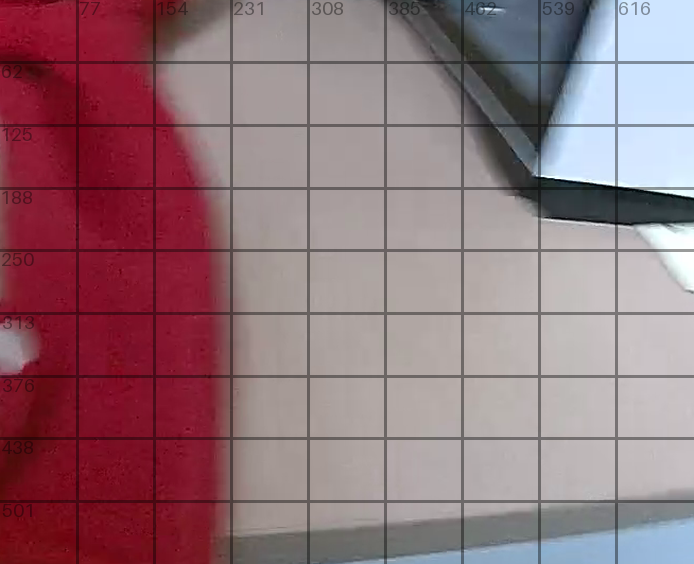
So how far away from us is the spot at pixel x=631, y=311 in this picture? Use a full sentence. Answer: From the look of it, the spot at pixel x=631, y=311 is 250 mm from the camera.
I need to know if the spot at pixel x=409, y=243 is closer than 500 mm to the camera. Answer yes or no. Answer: yes
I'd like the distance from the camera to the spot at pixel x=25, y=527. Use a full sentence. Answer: The spot at pixel x=25, y=527 is at a depth of 148 mm.
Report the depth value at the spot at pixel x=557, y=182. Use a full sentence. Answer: The camera sees the spot at pixel x=557, y=182 at a depth of 289 mm.
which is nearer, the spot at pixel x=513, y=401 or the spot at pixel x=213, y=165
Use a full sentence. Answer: Of the spot at pixel x=513, y=401 and the spot at pixel x=213, y=165, the one in front from the camera's view is the spot at pixel x=513, y=401.
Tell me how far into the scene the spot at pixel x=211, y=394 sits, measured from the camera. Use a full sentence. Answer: The depth at the spot at pixel x=211, y=394 is 180 mm.
